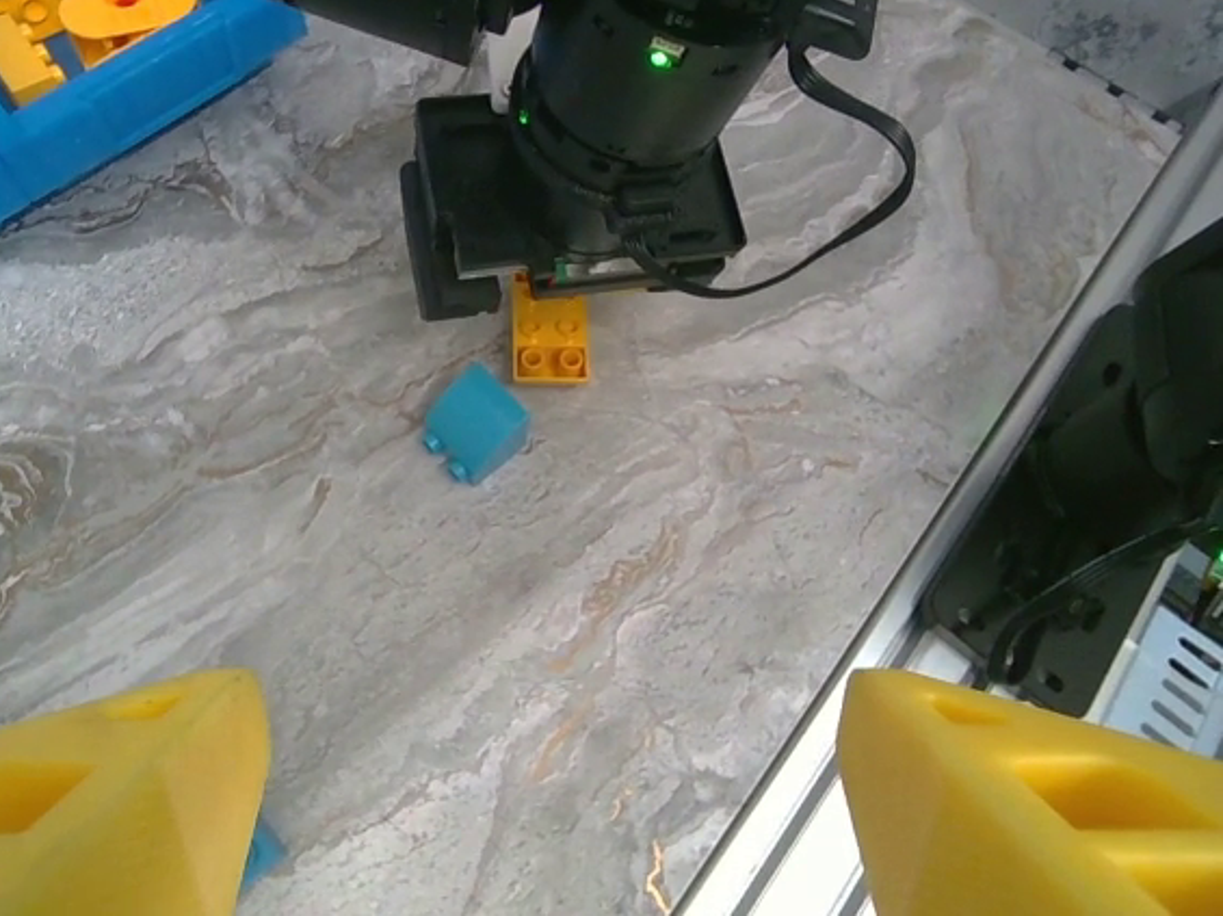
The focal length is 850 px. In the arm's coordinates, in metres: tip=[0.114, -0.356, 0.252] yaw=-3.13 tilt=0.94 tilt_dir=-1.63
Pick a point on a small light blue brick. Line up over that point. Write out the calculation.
Small light blue brick: pixel (477, 421)
Spot straight below the gripper: (488, 807)
Gap right in the picture ≈ -0.010 m
Gap up in the picture ≈ 0.135 m
Picture right, in the arm's axes = (cos(yaw), sin(yaw)) = (cos(-3.13), sin(-3.13)) = (-1.000, -0.012)
Picture up, in the arm's axes = (-sin(yaw), cos(yaw)) = (0.012, -1.000)
Move = gap right × picture right + gap up × picture up = -0.010 × (-1.000, -0.012) + 0.135 × (0.012, -1.000) = (0.012, -0.135) m
Goal = tip + move = (0.114, -0.356) + (0.012, -0.135) = (0.126, -0.491) m
Distance to move = √(0.012² + (-0.135)²) = 0.136 m
Already lined up (within 0.02 m)? 0.136 ≥ 0.02, so no
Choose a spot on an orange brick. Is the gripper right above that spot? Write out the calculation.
Orange brick: pixel (550, 332)
Spot straight below the gripper: (488, 807)
Gap right in the picture ≈ 0.019 m
Gap up in the picture ≈ 0.182 m
Picture right, in the arm's axes = (cos(yaw), sin(yaw)) = (cos(-3.13), sin(-3.13)) = (-1.000, -0.012)
Picture up, in the arm's axes = (-sin(yaw), cos(yaw)) = (0.012, -1.000)
Move = gap right × picture right + gap up × picture up = 0.019 × (-1.000, -0.012) + 0.182 × (0.012, -1.000) = (-0.017, -0.182) m
Goal = tip + move = (0.114, -0.356) + (-0.017, -0.182) = (0.097, -0.538) m
Distance to move = √((-0.017)² + (-0.182)²) = 0.183 m
Lined up (within 0.02 m)? 0.183 ≥ 0.02, so no
